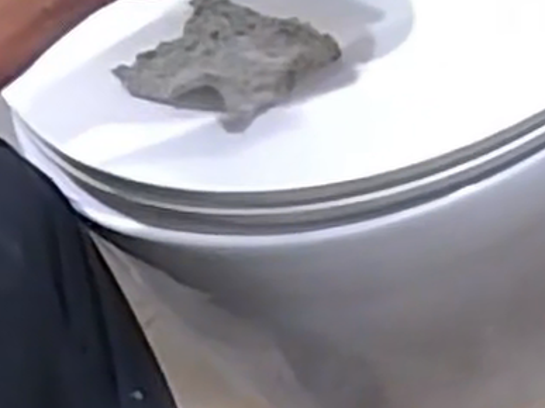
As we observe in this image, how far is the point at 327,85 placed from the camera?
48.3 centimetres

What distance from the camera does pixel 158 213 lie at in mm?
490

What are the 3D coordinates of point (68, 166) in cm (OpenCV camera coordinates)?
(-9.5, -1.7, 50.1)

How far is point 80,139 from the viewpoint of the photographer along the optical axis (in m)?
0.49

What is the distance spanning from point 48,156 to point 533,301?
0.30 meters

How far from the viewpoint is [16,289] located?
1.443 ft

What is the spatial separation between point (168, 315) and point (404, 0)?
0.30m

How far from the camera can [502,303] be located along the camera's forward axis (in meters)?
0.59

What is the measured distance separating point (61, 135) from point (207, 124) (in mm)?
70

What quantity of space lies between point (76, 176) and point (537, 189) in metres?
0.23

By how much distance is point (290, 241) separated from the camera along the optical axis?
48.5cm

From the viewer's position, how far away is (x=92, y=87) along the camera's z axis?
1.675 feet

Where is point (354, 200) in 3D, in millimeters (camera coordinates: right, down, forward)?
(38, -2, 464)

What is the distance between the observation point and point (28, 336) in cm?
44.2

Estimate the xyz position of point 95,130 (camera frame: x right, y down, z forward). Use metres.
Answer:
(-0.082, -0.034, 0.498)

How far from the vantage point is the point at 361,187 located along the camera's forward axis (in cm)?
45.9
